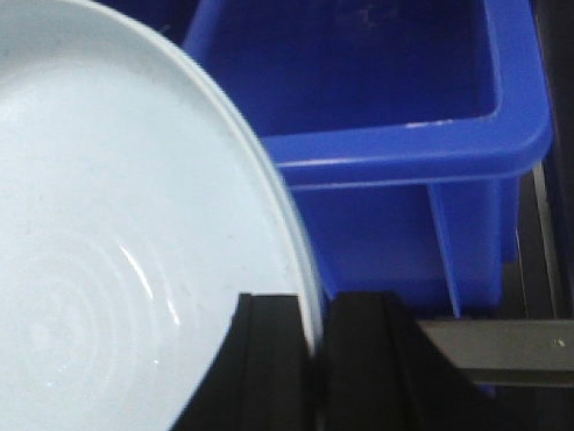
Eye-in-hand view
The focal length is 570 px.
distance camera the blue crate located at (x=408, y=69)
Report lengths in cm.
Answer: 48 cm
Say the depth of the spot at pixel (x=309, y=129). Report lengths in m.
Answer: 0.47 m
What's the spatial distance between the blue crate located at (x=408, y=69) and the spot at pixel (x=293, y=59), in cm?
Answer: 11 cm
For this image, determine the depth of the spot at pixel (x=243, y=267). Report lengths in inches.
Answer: 5 in
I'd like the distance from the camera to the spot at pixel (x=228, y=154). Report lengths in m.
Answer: 0.14 m
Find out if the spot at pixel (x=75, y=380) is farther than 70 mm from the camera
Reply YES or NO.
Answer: YES
